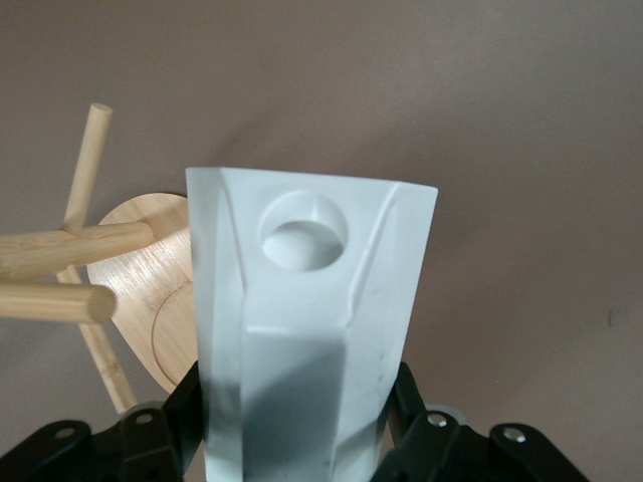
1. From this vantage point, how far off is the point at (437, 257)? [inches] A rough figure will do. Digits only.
16
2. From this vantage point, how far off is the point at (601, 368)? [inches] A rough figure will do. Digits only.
17
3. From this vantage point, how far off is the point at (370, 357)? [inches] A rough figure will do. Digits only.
4
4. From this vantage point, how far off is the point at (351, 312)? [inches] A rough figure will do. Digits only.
4
